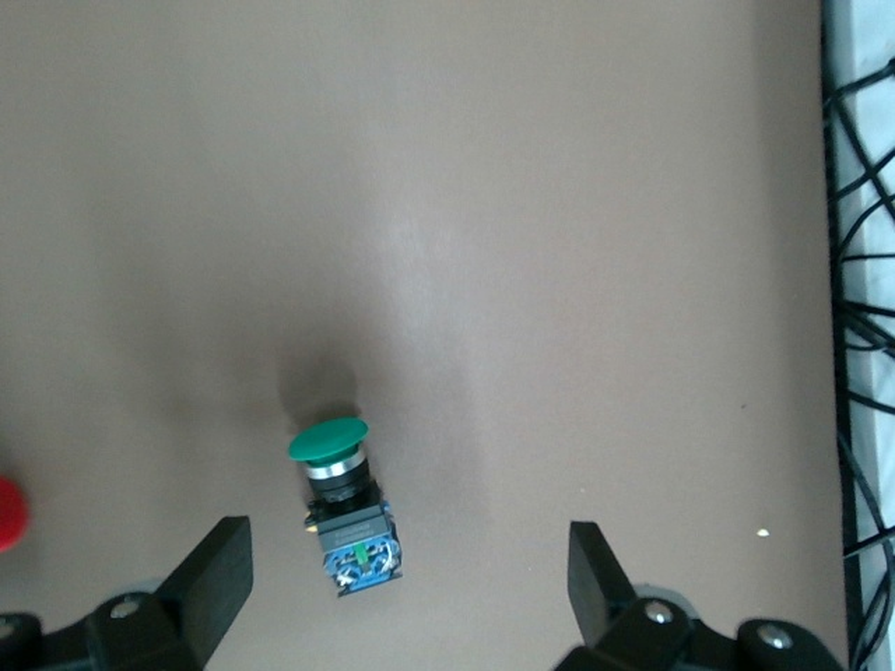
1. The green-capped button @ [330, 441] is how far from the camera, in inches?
Approximately 9.9 in.
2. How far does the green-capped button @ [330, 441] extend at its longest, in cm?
Somewhere around 3.7 cm.
